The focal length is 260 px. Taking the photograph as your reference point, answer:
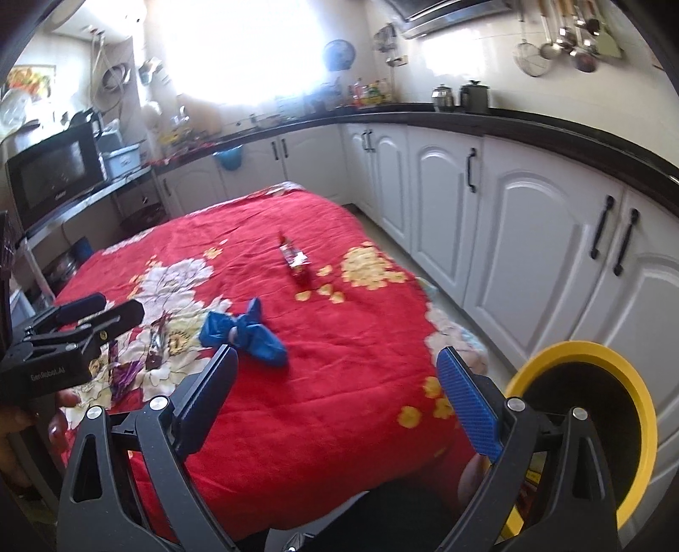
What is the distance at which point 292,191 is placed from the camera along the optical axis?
64.8 cm

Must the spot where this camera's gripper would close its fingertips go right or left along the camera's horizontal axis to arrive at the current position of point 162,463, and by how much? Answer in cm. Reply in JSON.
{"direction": "left", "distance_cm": 4.5}

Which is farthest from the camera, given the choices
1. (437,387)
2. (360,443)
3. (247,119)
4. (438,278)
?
(247,119)

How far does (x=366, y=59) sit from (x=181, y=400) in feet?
8.156

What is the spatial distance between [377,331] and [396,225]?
1.079 m

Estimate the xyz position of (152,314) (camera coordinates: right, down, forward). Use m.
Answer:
(-0.264, 0.052, 0.301)

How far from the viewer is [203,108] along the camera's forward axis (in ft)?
5.136

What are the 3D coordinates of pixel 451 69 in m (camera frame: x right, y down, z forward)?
(0.643, -1.177, 1.002)

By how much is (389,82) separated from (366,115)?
98.5 centimetres

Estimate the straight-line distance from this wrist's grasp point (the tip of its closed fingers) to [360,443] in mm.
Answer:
92

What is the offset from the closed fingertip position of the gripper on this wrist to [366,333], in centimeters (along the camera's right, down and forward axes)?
(2.7, 1.5, 11.2)

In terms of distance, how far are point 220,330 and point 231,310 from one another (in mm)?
63

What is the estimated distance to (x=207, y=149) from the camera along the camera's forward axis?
1.334 m

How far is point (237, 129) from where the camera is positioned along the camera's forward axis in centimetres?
176.9

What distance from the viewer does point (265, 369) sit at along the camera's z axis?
222mm

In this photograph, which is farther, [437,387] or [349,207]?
[349,207]

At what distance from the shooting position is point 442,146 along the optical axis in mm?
686

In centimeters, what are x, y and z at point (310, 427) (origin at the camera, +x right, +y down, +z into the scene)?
(-2.1, 11.3, 17.3)

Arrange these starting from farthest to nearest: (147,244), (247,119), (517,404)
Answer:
(247,119)
(147,244)
(517,404)

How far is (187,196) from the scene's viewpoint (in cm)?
145.0

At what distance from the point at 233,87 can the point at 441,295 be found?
212.6cm

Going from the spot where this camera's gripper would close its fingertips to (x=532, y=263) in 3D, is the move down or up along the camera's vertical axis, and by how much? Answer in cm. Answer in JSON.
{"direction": "up", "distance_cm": 7.2}

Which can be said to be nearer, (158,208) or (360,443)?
(360,443)

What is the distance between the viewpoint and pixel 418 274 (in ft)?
3.859

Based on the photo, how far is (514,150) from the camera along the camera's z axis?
432 mm

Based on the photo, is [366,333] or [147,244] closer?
[366,333]

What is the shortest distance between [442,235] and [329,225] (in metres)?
0.595
